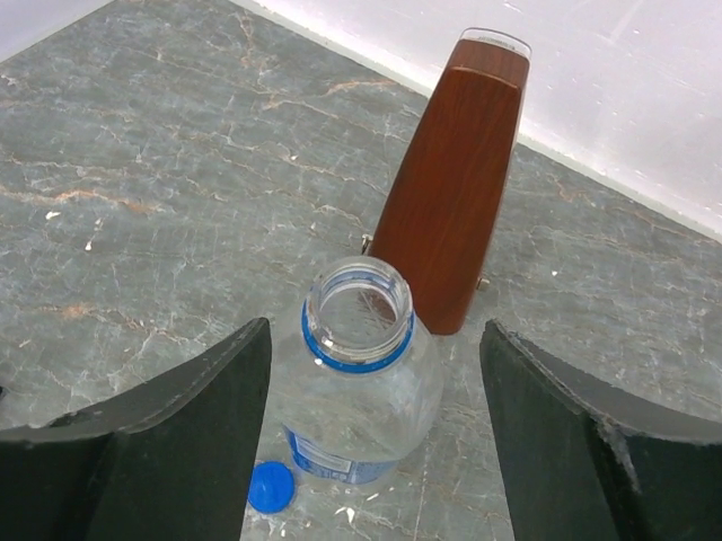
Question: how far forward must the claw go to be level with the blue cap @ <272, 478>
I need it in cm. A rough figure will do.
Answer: Approximately 1 centimetre

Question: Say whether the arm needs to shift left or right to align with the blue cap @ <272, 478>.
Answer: Left

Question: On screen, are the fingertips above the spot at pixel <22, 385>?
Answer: Yes

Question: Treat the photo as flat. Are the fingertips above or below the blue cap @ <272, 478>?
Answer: Above

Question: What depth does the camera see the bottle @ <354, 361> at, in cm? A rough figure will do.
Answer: Approximately 13 centimetres

